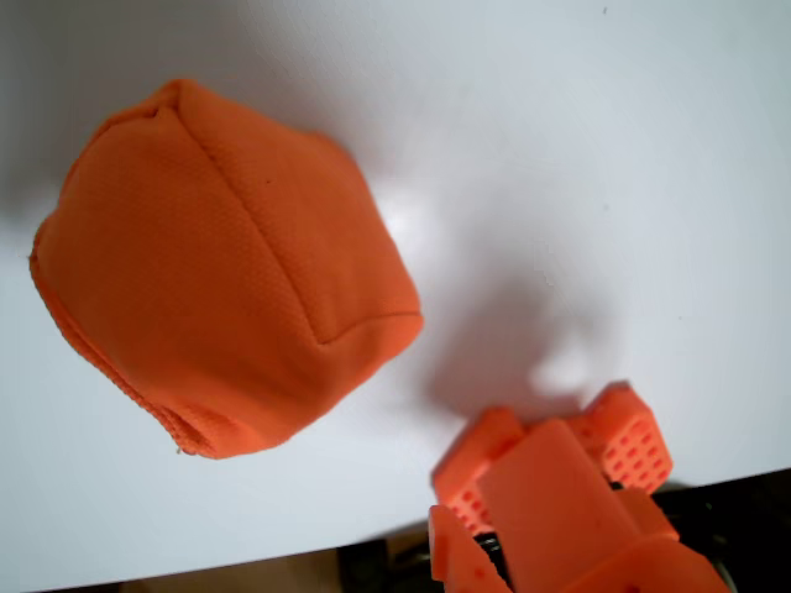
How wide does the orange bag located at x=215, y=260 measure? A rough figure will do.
3 inches
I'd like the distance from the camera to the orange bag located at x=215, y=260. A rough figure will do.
3 inches
